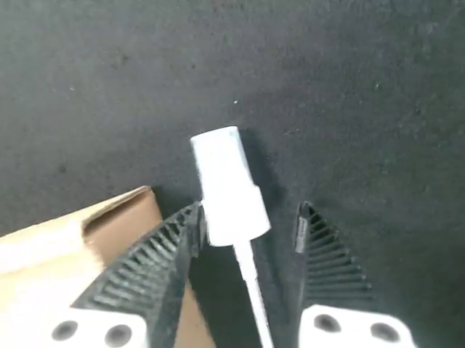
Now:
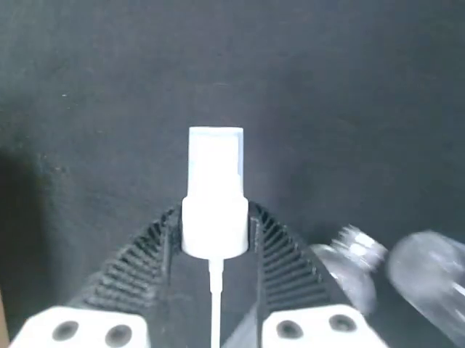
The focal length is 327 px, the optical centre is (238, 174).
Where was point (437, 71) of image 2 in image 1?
out of view
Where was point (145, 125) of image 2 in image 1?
[314, 103]
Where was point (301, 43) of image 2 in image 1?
out of view
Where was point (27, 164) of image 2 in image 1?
[193, 191]
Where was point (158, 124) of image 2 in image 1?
[330, 95]
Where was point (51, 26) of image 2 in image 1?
[172, 26]
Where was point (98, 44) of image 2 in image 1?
[231, 25]
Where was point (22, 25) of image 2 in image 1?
[140, 38]
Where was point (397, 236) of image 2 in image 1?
out of view
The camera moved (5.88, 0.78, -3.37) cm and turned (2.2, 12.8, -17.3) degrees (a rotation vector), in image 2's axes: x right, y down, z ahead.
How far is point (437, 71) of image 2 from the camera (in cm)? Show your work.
Match in image 1: out of view, so can't triangulate
Estimated depth ≈ 18.0 cm
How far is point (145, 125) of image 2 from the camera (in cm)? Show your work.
Match in image 1: (314, 103)
Lens distortion: small
Without the rotation = (314, 103) rotated by (-2.2, -12.8, 17.3) degrees = (255, 132)
Disparity in x = 255 - 145 = 110 px
Pixels from centre = 255 - 238 = 17 px
Depth = (focal length · move right - pixels from centre · move ahead) / disparity = (327 · 5.88 - 17 · (-3.37)) / 110 = (1922.76 - (-57.29)) / 110 = 1980.05 / 110 = 18.0 cm
